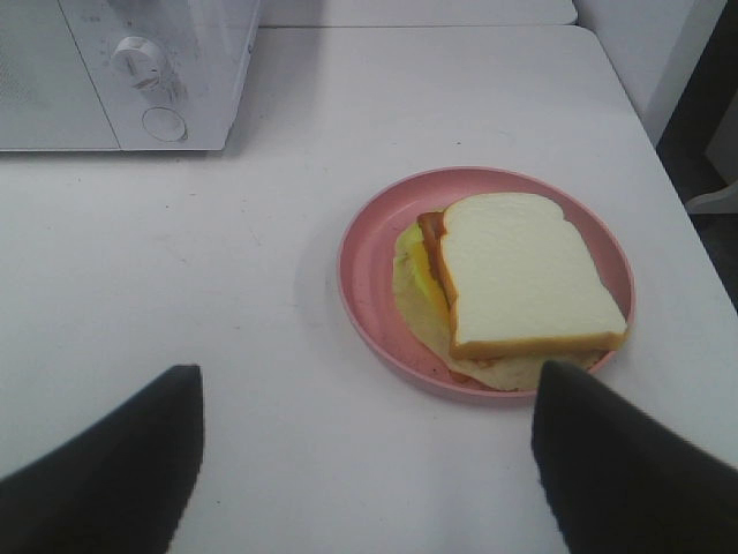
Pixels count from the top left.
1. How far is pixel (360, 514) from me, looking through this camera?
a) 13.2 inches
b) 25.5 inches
a
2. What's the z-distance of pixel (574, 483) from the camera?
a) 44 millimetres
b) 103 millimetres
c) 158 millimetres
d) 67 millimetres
b
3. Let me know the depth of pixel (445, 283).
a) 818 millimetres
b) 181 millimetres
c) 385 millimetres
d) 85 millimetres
c
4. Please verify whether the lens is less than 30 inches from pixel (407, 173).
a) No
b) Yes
b
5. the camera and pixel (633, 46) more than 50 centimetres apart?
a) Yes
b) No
a
